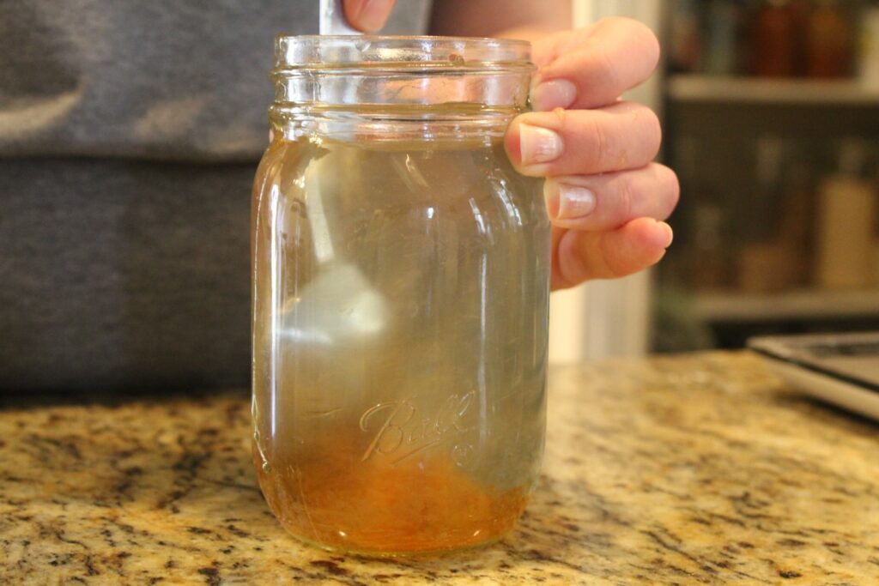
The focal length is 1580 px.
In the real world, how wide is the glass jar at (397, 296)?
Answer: Around 7 cm.
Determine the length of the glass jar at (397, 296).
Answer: Around 13 cm.
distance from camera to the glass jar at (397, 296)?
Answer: Around 39 cm.
